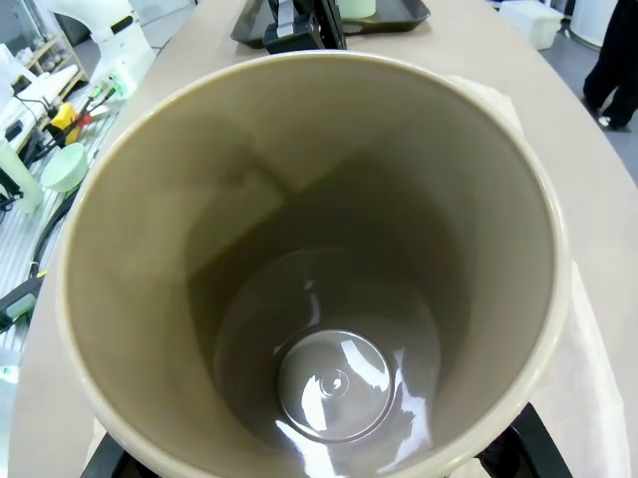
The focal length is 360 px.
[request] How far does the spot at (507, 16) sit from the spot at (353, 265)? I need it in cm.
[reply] 261 centimetres
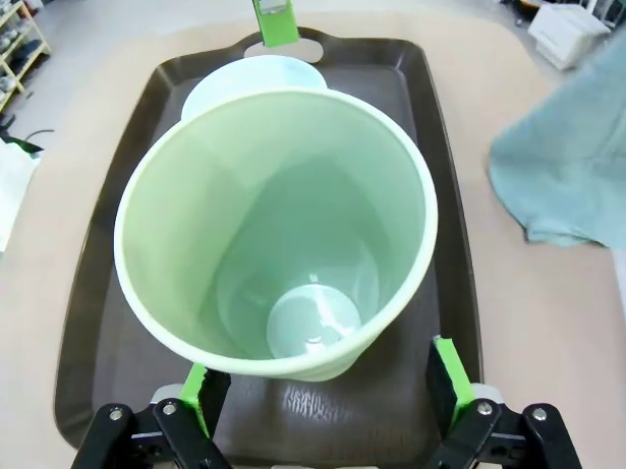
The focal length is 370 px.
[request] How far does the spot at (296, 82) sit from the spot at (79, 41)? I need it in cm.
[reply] 309 centimetres
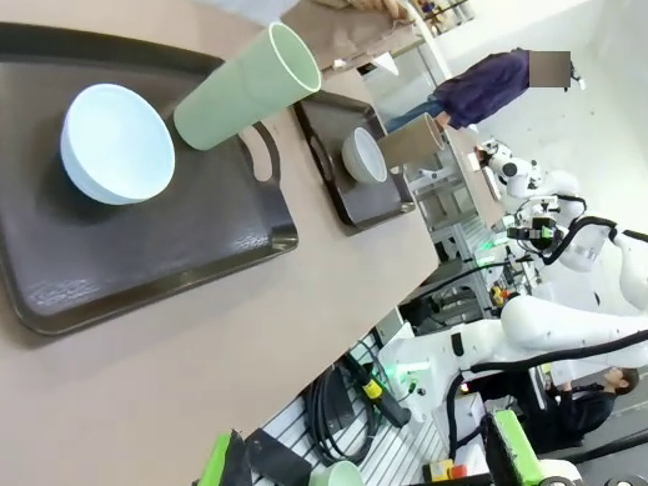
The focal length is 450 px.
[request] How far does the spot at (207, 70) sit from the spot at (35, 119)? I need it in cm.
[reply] 31 centimetres
